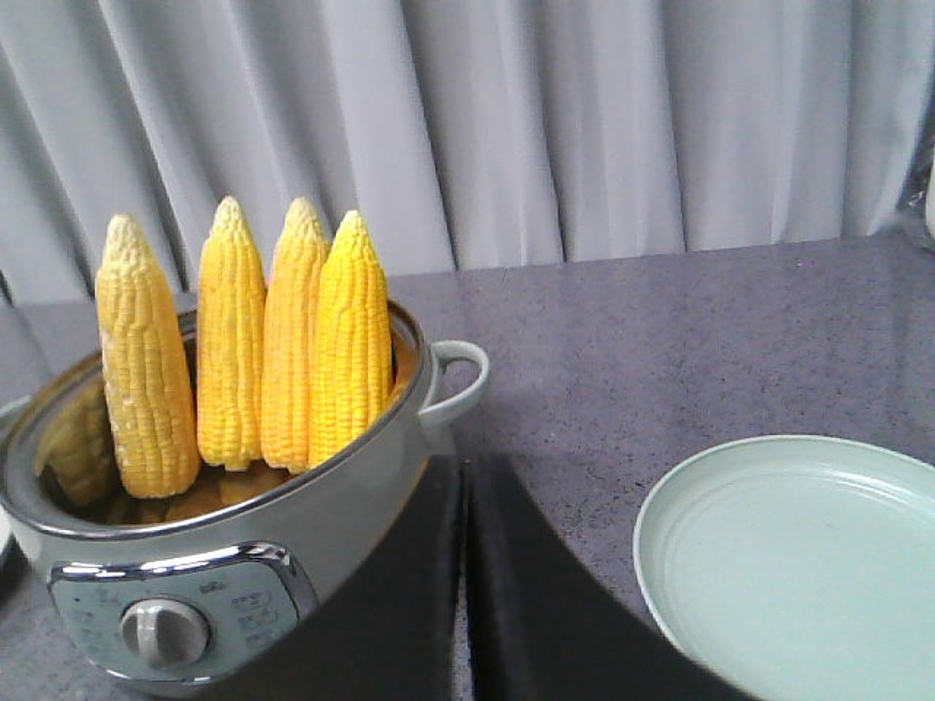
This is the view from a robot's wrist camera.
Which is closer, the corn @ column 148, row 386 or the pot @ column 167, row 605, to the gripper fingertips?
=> The pot
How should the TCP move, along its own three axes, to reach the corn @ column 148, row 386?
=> Left: 188 millimetres, down: 118 millimetres, forward: 297 millimetres
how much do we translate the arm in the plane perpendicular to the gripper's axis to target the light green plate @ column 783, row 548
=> Right: 181 millimetres, down: 194 millimetres
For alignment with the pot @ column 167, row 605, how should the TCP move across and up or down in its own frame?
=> Left: 131 millimetres, down: 159 millimetres
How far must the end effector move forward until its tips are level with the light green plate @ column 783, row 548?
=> 239 millimetres
